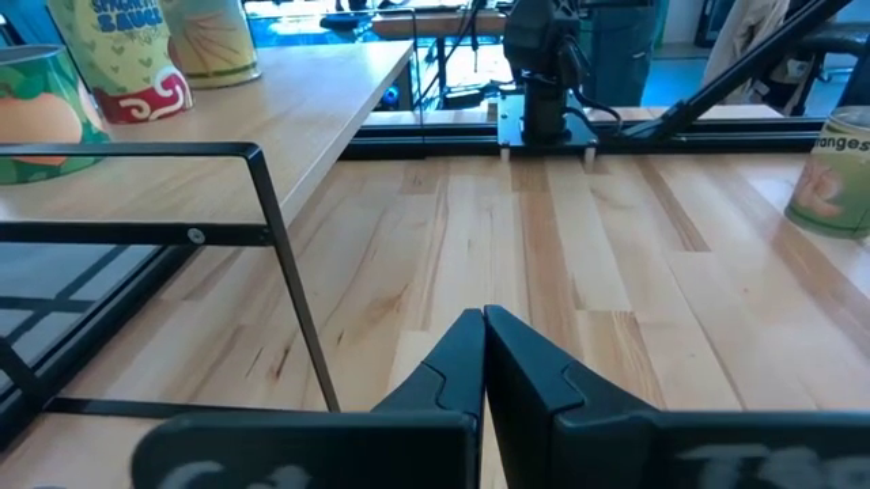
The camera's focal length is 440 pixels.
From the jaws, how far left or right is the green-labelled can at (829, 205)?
Right by 33.4 cm.
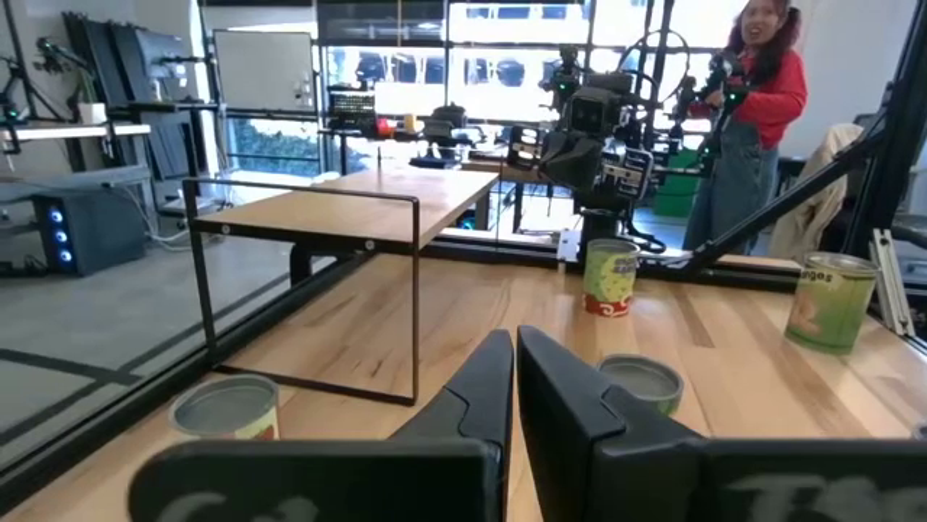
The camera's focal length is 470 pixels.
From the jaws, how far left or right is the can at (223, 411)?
Left by 17.3 cm.
